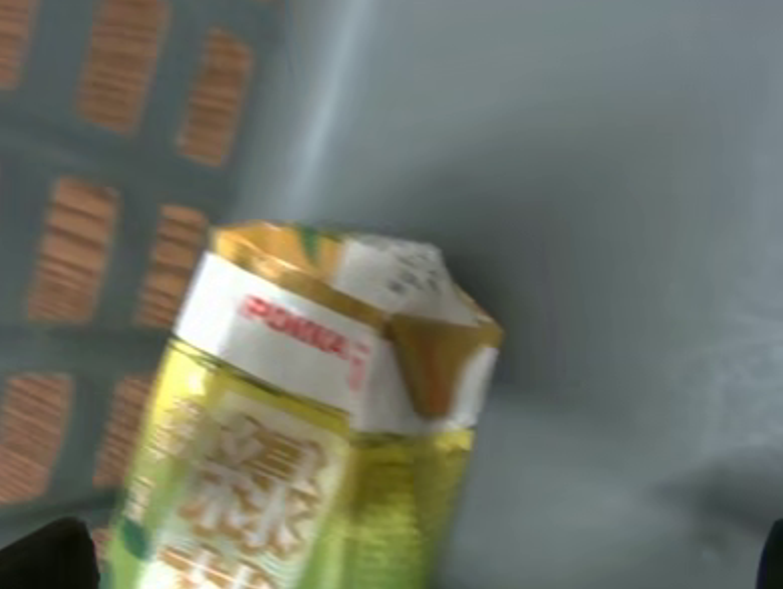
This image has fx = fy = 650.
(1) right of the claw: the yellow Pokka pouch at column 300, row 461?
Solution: no
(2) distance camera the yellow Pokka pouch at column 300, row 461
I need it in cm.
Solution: approx. 11.7 centimetres
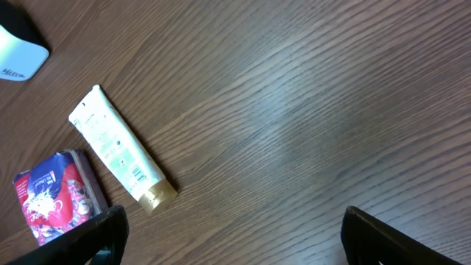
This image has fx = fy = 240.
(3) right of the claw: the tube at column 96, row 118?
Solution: no
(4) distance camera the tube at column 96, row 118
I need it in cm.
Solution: approx. 35.8 centimetres
